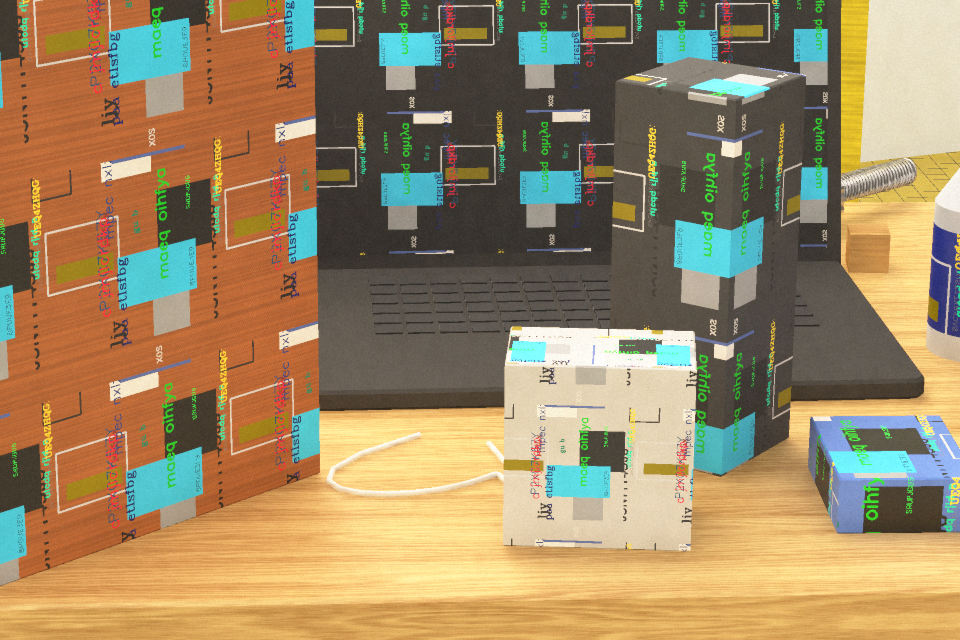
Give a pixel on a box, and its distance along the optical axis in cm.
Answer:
(886, 473), 123.7 cm

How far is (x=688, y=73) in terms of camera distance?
4.266 feet

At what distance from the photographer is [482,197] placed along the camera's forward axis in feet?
5.29

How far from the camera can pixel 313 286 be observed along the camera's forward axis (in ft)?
4.18

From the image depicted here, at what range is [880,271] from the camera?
5.413 feet

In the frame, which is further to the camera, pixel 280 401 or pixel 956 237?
pixel 956 237

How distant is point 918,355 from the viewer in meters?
1.49

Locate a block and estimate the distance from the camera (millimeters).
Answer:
[867,248], 1646 millimeters

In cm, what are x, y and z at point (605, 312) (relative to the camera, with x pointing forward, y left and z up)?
(152.6, -7.5, 0.4)

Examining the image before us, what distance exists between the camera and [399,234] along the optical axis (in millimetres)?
1610

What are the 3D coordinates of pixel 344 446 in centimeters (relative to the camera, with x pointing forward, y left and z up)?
(134.7, 7.2, -6.7)

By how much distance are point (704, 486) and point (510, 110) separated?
0.39 metres

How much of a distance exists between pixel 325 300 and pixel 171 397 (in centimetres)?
33.3

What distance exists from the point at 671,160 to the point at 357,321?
0.30 metres

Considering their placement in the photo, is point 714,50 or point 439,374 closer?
point 439,374

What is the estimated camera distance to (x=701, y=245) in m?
1.28

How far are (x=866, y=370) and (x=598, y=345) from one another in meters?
0.27

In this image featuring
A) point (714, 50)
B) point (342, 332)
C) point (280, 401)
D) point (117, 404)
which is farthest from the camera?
point (714, 50)

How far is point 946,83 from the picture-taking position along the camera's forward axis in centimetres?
550.8
